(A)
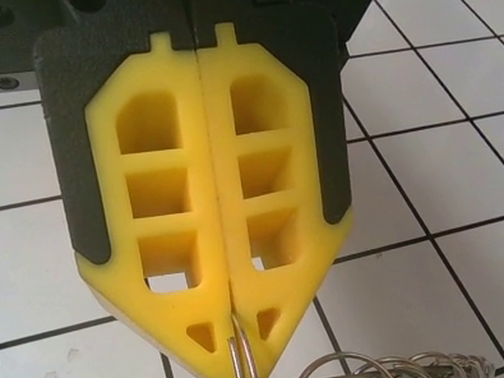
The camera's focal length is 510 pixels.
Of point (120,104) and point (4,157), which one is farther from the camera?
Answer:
point (4,157)
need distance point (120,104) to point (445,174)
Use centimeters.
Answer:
35.8
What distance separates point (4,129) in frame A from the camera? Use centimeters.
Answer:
38.0
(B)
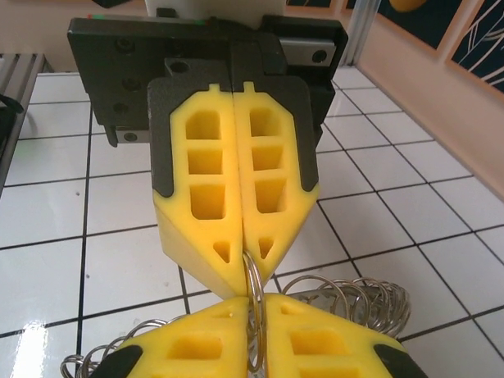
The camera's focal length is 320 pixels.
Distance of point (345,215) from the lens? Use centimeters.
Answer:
44.4
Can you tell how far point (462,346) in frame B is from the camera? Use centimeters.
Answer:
33.0
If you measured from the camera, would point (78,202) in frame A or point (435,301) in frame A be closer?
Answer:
point (78,202) in frame A
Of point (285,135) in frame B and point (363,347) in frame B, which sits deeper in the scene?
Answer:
point (285,135) in frame B
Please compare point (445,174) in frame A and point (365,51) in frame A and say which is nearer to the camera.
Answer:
point (445,174) in frame A
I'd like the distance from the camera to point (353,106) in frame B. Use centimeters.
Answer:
66.4
